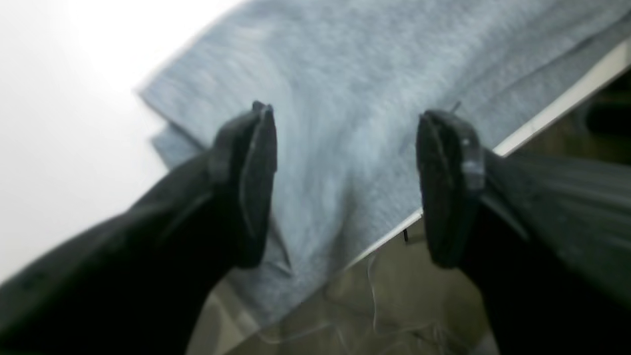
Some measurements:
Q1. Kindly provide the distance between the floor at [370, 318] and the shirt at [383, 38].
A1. Straight line: 4 ft.

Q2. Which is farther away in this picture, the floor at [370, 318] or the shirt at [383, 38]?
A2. Farther: the floor

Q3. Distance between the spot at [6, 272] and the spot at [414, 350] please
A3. Somewhere around 5 ft.

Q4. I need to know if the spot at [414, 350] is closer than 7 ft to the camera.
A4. yes

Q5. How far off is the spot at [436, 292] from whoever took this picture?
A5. It's 5 ft away.

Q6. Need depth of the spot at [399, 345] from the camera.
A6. The camera is 5 ft from the spot at [399, 345].

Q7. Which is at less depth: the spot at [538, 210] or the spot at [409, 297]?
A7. The spot at [538, 210] is the nearer one.

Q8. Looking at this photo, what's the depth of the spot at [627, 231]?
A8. 1 ft.

